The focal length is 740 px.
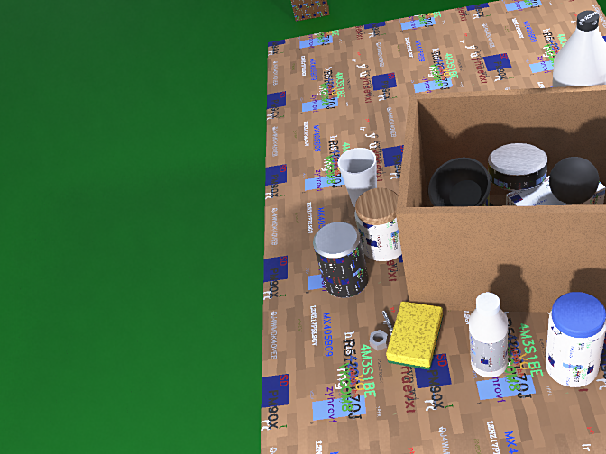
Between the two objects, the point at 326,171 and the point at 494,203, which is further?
the point at 326,171

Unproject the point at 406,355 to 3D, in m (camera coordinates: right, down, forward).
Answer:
(0.151, 0.187, 1.072)

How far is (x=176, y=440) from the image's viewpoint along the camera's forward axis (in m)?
1.975

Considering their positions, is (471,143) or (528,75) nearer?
(471,143)

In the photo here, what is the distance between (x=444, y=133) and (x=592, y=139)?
0.755ft

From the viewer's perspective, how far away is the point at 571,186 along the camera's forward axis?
39.35 inches

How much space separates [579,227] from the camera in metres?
0.958

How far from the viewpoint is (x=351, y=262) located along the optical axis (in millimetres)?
1134

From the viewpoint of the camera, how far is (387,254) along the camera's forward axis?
3.975 ft

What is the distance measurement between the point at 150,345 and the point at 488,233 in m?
1.448

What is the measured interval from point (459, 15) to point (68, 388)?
1493 mm

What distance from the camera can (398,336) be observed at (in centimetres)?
109.7

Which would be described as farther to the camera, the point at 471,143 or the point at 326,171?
the point at 326,171

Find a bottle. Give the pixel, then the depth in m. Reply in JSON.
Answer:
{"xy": [488, 337], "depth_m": 0.976}

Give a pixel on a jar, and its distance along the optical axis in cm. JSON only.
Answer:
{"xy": [378, 224], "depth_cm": 116.4}

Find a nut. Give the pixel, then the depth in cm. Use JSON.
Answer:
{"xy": [376, 336], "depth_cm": 112.6}

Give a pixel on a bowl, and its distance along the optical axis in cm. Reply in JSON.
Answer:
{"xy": [460, 184], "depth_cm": 109.5}

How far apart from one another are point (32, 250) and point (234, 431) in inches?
43.11

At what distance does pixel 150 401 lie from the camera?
207.7 cm

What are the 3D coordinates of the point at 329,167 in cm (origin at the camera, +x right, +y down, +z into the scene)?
(5.1, -11.3, 141.5)

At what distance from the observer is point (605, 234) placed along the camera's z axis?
960mm
